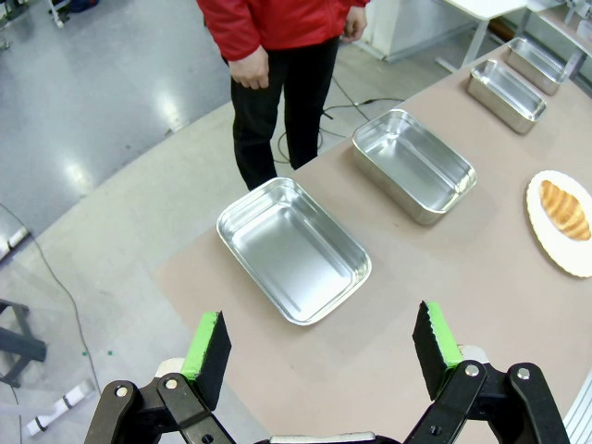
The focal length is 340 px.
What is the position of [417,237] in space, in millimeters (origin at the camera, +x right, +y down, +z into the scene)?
(180, 15, 476)

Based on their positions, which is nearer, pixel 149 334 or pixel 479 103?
pixel 479 103

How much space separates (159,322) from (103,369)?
1.114ft

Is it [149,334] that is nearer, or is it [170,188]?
[149,334]

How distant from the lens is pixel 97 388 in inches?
44.09

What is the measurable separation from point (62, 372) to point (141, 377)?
0.421m

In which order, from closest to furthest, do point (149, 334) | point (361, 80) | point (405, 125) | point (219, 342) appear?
point (219, 342) < point (405, 125) < point (149, 334) < point (361, 80)

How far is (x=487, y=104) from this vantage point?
1.991 feet

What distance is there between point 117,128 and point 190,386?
2093 mm

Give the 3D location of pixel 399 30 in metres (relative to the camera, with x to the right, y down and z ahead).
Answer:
(0.664, -1.265, 1.844)

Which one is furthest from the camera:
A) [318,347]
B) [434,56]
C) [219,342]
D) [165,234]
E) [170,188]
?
[434,56]

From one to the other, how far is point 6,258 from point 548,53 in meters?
4.640

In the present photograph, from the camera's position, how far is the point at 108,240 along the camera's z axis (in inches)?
57.09

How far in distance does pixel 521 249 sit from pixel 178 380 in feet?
1.817

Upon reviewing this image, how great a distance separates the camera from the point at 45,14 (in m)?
2.783

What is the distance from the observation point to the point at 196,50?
2.117m

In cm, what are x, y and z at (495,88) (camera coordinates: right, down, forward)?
(46.7, -32.5, 64.5)

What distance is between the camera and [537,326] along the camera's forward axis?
0.407m

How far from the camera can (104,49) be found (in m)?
2.198

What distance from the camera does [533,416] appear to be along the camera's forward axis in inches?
2.51

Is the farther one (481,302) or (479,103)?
(479,103)

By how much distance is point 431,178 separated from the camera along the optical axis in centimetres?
52.3

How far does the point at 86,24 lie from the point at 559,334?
13.040 ft
